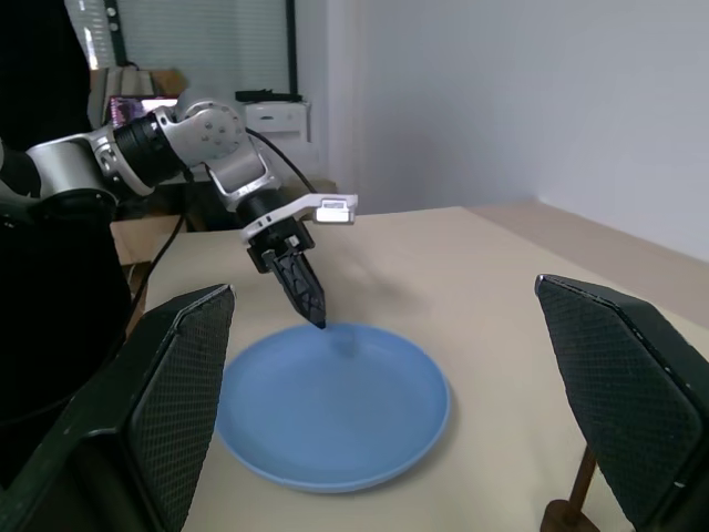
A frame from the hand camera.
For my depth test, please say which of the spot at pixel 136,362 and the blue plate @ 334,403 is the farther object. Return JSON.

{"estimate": "blue plate @ 334,403"}

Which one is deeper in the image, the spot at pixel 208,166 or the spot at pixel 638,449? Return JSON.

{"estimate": "spot at pixel 208,166"}

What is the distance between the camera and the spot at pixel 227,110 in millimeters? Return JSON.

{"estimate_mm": 393}

